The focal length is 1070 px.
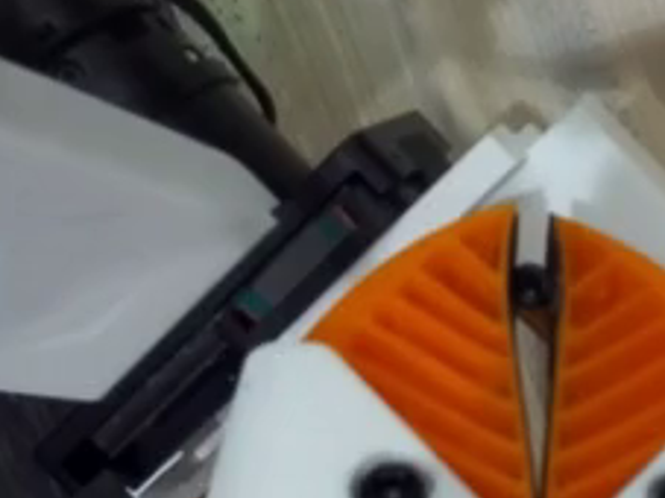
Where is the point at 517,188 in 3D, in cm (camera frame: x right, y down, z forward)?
(3.6, -1.2, 20.7)

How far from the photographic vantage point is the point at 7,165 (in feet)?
0.602

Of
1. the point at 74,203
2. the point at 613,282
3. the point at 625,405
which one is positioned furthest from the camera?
the point at 74,203

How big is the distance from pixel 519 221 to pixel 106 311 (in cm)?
8.7

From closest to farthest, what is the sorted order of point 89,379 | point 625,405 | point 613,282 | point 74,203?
1. point 625,405
2. point 613,282
3. point 74,203
4. point 89,379

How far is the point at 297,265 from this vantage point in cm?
22.0

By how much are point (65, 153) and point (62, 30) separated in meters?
0.059

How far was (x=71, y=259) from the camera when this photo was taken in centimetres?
20.4

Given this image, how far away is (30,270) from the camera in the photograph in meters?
0.200

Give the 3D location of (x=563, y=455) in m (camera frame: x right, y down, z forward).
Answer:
(0.027, 0.024, 0.124)

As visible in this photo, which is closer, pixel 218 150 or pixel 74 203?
pixel 74 203

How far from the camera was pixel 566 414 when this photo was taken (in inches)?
5.13

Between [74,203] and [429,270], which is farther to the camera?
[74,203]

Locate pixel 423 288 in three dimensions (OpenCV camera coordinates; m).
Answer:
(0.013, 0.006, 0.155)

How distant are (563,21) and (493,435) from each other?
11.10 inches

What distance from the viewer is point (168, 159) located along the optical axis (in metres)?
0.212

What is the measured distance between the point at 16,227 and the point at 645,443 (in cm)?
11.6

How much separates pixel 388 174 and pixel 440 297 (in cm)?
7.0

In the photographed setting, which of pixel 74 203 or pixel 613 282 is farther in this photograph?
pixel 74 203

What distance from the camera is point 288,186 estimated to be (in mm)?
244

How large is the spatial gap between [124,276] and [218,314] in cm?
2.3

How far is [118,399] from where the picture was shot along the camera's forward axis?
23.8 cm

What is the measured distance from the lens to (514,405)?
0.134 m
